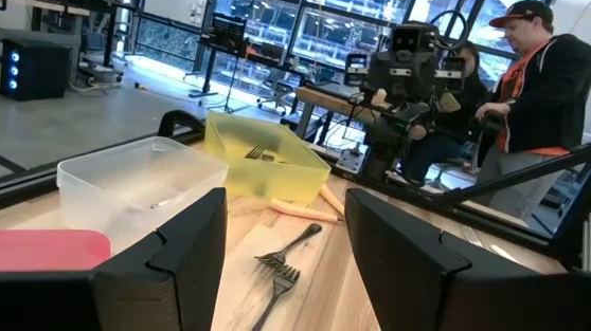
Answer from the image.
What's the image-vertical offset of the silver fork at (286, 277) from the gripper's line in the wrist camera?
A: 21.4cm down B: 21.4cm up
A
Along the direction of approach, how far does the silver fork at (286, 277) lie ahead of the tips?
A: 21.1cm B: 95.4cm C: 9.9cm D: 44.8cm
A
